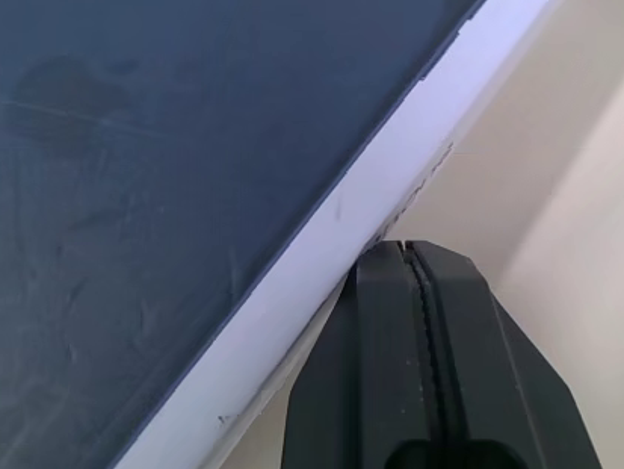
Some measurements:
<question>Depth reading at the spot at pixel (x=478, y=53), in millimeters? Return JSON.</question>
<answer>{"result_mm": 92}</answer>
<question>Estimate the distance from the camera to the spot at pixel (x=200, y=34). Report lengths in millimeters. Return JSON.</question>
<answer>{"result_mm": 100}</answer>
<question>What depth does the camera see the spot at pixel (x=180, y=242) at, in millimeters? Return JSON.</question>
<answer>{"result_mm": 89}</answer>
